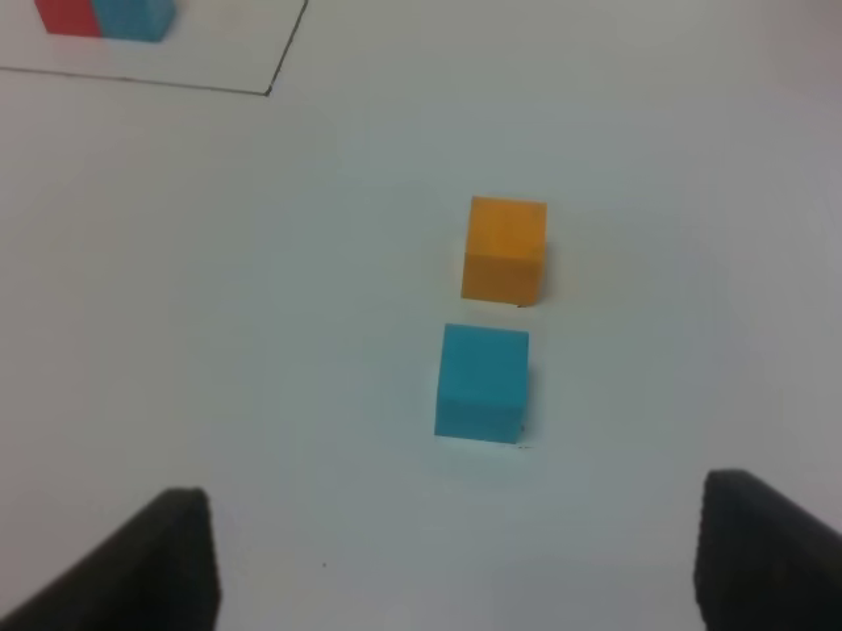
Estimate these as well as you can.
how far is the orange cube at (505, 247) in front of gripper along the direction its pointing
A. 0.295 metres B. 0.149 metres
A.
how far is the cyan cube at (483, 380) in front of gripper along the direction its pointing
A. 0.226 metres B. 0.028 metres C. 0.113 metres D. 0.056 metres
A.
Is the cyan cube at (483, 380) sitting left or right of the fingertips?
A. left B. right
B.
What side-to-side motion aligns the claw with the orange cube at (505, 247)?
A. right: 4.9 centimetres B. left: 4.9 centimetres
A.
